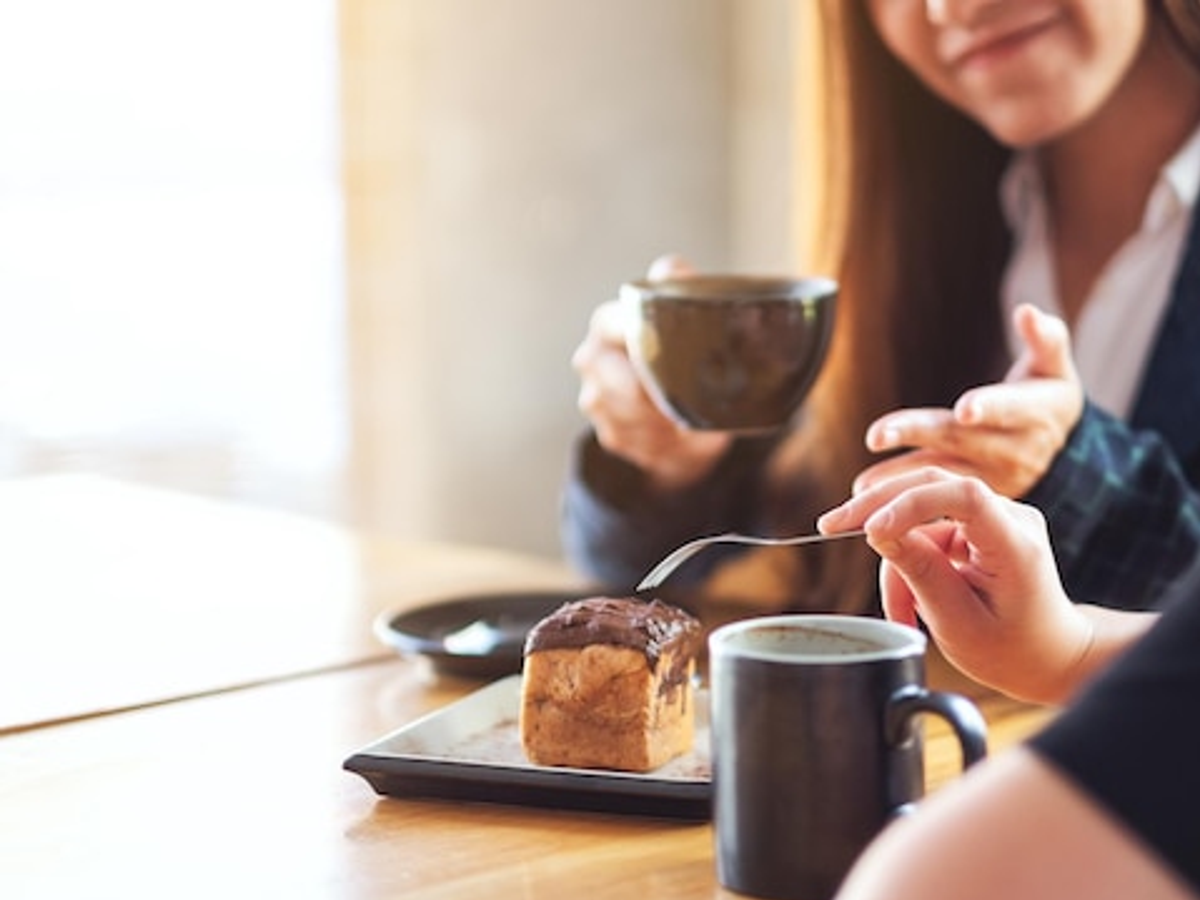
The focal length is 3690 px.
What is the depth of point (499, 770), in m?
1.35
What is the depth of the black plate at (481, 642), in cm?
158.7
